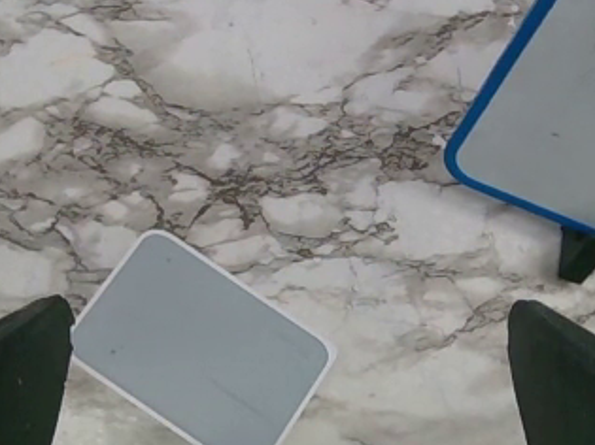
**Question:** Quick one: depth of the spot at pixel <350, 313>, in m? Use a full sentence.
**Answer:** From where the picture was taken, the spot at pixel <350, 313> is about 0.356 m away.

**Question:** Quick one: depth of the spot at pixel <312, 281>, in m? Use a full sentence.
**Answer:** The camera sees the spot at pixel <312, 281> at a depth of 0.358 m.

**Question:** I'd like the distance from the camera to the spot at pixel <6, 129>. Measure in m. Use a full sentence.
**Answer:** Relative to the camera, the spot at pixel <6, 129> sits at a depth of 0.362 m.

